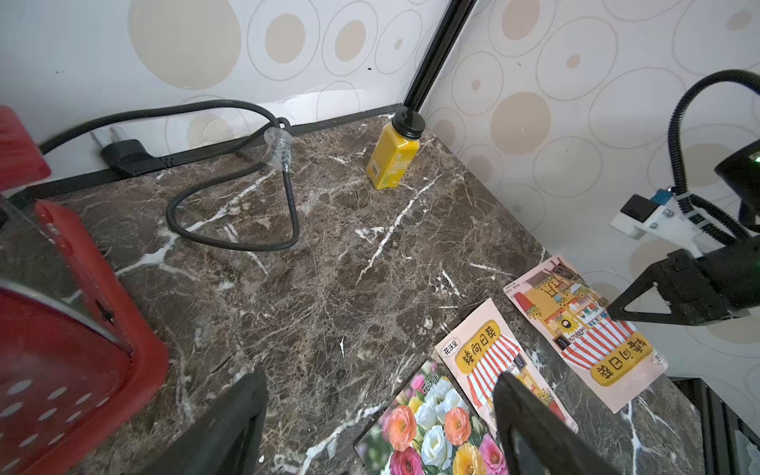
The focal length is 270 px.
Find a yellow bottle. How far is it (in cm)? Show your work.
Location: (397, 147)
Edge pixels: (378, 141), (412, 158)
Span in the image = √((412 − 378)² + (158 − 141)²) = 38 px
Actual span ≈ 5.2 cm
Depth = focal length × actual span ÷ span in the image = 270 × 5.2 ÷ 38 = 36.9 cm
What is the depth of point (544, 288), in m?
0.389
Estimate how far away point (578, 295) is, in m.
0.376
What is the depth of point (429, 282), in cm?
35.4
